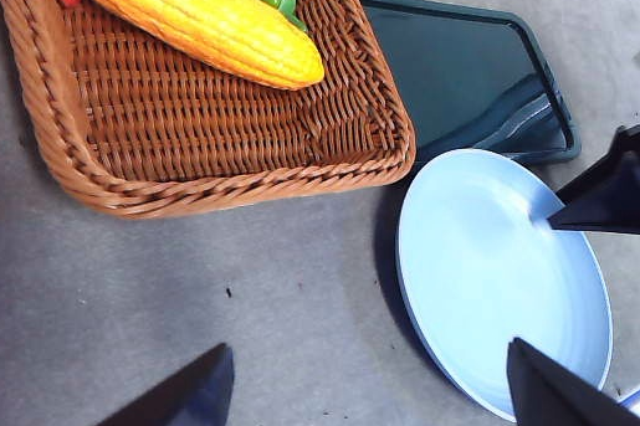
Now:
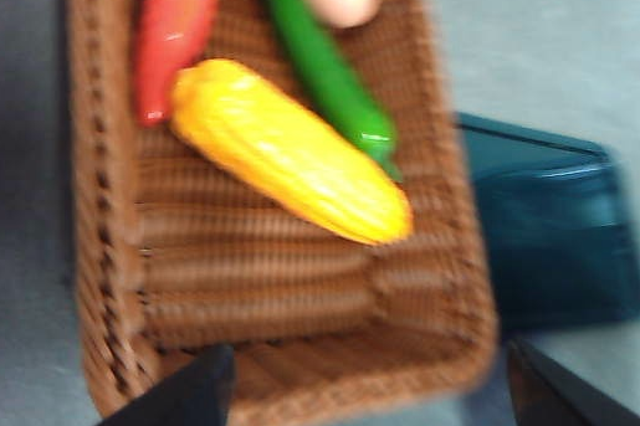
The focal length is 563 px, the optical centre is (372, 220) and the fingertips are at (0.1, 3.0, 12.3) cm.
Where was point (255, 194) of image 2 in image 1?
[182, 57]
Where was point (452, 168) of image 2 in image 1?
[355, 11]
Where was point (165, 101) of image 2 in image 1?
out of view
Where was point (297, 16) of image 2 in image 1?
out of view
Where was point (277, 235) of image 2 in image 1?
[210, 94]
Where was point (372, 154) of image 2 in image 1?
[276, 6]
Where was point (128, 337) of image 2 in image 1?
[79, 132]
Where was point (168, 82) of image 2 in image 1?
out of view
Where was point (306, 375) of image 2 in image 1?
[248, 173]
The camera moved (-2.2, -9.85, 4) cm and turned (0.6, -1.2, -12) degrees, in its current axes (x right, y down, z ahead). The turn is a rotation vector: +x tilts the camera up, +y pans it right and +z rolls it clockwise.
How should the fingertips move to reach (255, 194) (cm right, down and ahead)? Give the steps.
Match in image 1: (182, 57)
Lens distortion: small
Corrected for the turn = (182, 57) rotated by (-0.6, 1.2, 12) degrees = (233, 30)
Parallax in y = 30 - 194 = -164 px
Pixels from centre = 30 - 220 = -190 px
Depth = (focal length · move down - pixels from centre · move ahead) / parallax = (563 · (-9.85) - (-190) · 4) / (-164) = (-5545.55 - (-760)) / (-164) = -4785.55 / (-164) = 29.2 cm
Right of the camera = (x - centre x) · depth / focal length = (255 - 372) · 29.2 / 563 = -6.1 cm
Down from the camera = (y - centre y) · depth / focal length = (194 - 220) · 29.2 / 563 = -1.3 cm
Offset = (right, down, depth) - fingertips = (-6.1, -1.3, 29.2) - (0.1, 3.0, 12.3) = (-6.2, -4.3, 16.9) cm
Between the fingers? no
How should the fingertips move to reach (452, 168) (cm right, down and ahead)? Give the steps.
Match in image 1: (355, 11)
Lens distortion: small
Corrected for the turn = (355, 11) rotated by (-0.6, 1.2, 12) degrees = (410, 20)
Parallax in y = 20 - 168 = -148 px
Pixels from centre = 20 - 220 = -200 px
Depth = (focal length · move down - pixels from centre · move ahead) / parallax = (563 · (-9.85) - (-200) · 4) / (-148) = (-5545.55 - (-800)) / (-148) = -4745.55 / (-148) = 32.1 cm
Right of the camera = (x - centre x) · depth / focal length = (452 - 372) · 32.1 / 563 = 4.6 cm
Down from the camera = (y - centre y) · depth / focal length = (168 - 220) · 32.1 / 563 = -3.0 cm
Offset = (right, down, depth) - fingertips = (4.6, -3.0, 32.1) - (0.1, 3.0, 12.3) = (4.5, -6.0, 19.8) cm
Between the fingers? no
